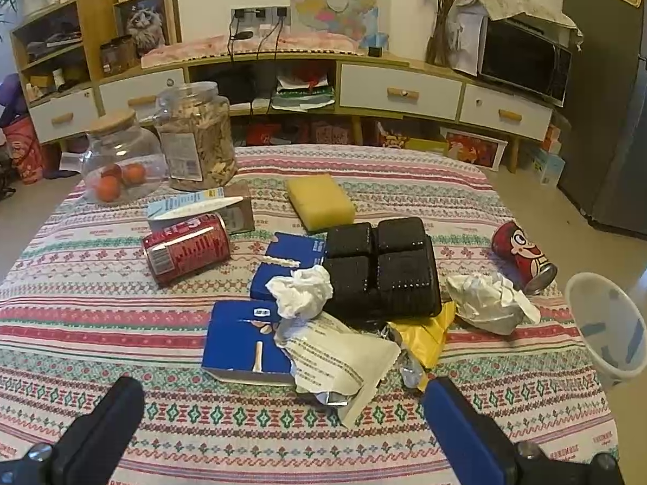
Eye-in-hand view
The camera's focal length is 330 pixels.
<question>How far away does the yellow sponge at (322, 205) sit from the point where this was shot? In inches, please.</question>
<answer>14.9 inches</answer>
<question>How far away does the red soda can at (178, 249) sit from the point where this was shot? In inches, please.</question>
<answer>12.1 inches</answer>
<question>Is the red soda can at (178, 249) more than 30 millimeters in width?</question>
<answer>Yes</answer>
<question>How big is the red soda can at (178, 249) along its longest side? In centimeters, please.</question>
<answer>8.1 centimeters</answer>
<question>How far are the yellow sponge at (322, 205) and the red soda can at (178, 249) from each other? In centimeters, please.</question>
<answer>17.3 centimeters</answer>
